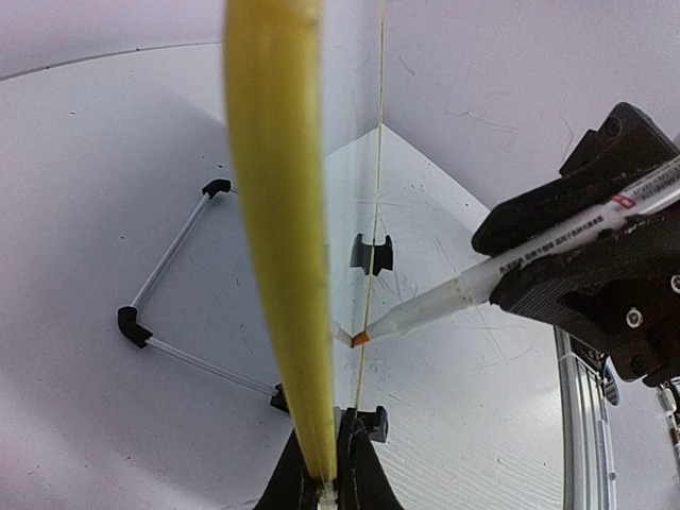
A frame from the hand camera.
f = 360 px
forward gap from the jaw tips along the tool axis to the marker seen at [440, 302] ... 1.4 centimeters
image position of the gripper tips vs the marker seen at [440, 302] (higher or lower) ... lower
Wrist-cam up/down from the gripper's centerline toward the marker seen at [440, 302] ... up
